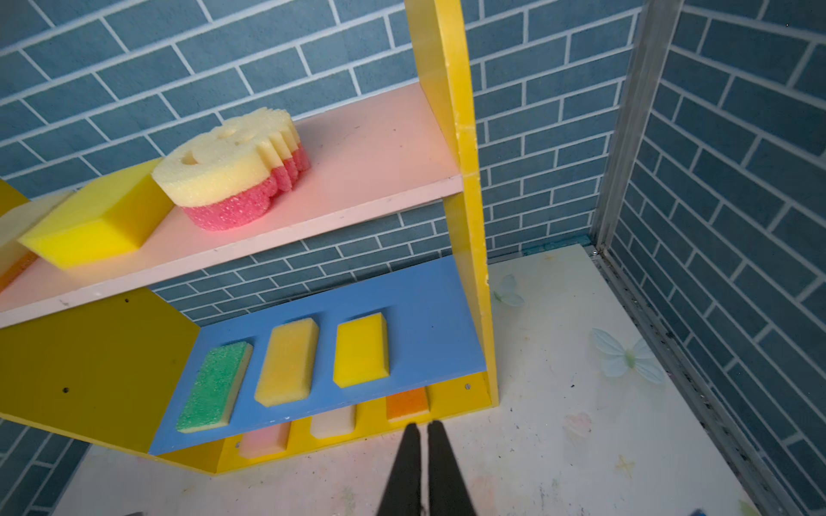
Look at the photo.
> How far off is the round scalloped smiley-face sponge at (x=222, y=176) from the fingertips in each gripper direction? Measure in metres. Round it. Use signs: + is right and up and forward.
[-0.12, +0.05, +0.13]
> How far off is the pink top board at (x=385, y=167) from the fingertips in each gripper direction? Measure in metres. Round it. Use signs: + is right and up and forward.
[-0.02, +0.05, +0.17]
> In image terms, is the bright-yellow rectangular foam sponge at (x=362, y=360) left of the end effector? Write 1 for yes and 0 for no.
1
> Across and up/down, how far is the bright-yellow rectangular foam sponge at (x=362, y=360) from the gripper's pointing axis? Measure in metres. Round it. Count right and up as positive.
[-0.07, -0.19]
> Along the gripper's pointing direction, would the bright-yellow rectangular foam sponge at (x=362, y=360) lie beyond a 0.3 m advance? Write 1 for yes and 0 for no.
0
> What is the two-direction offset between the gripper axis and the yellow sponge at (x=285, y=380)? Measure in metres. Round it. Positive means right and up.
[-0.18, -0.22]
